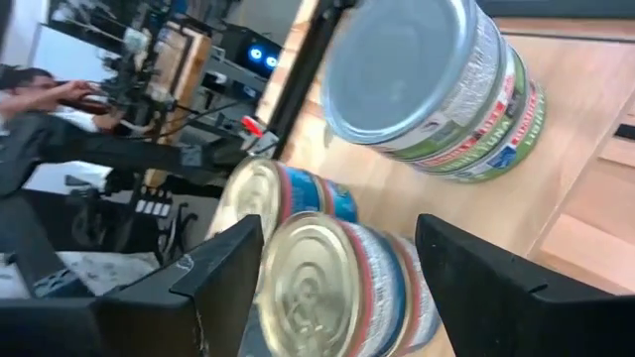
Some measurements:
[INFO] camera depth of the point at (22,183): 16.2 inches
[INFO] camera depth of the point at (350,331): 6.1 inches
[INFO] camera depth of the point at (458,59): 5.3 inches
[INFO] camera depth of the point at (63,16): 131.3 inches
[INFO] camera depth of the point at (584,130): 6.6 inches
